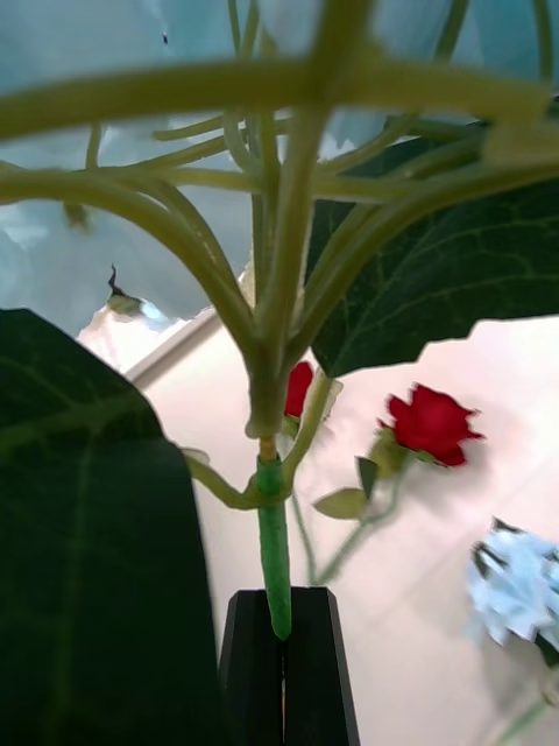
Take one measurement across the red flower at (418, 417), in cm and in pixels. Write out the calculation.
Physical size ≈ 7.5 cm
Edge pixels: (388, 404), (466, 438)
Apparent size = √((466 − 388)² + (438 − 404)²) = 85 px
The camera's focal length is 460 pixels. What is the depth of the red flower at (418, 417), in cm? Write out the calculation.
Depth = focal length × physical size ÷ apparent size = 460 × 7.5 ÷ 85 = 40.6 cm
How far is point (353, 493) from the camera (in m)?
0.469
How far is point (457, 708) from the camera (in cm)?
33.7
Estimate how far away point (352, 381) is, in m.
0.556
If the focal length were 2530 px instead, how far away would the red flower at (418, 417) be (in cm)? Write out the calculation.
Depth = focal length × physical size ÷ apparent size = 2530 × 7.5 ÷ 85 = 223.2 cm
